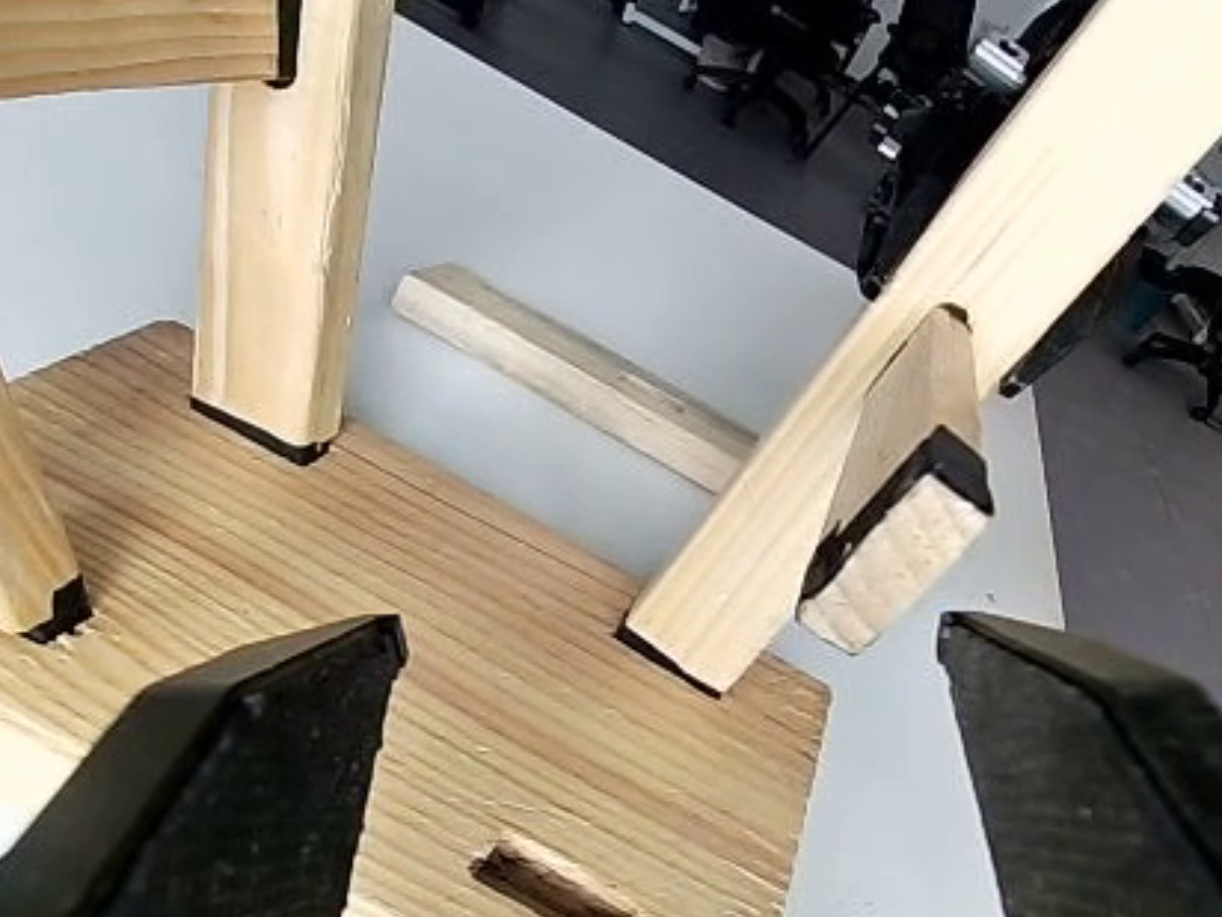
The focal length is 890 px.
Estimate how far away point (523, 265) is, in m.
0.429
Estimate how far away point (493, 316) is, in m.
0.364
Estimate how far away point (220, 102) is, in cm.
19.9
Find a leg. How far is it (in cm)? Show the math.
Pixel: (971, 286)
Edges: (933, 225), (1048, 323)
Size in pixels = √((1048 − 933)² + (323 − 225)²) = 151 px
True size ≈ 3.2 cm
Distance from the camera = focal length × true size ÷ size in pixels = 890 × 3.2 ÷ 151 = 18.9 cm
